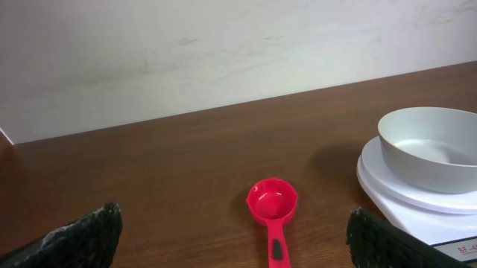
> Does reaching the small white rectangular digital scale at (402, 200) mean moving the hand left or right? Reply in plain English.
Right!
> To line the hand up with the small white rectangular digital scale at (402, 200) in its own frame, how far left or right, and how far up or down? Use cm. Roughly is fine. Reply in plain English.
It's 18 cm right and 11 cm down in the gripper's frame.
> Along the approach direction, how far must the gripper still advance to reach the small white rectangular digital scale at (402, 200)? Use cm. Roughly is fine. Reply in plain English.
It's 13 cm.
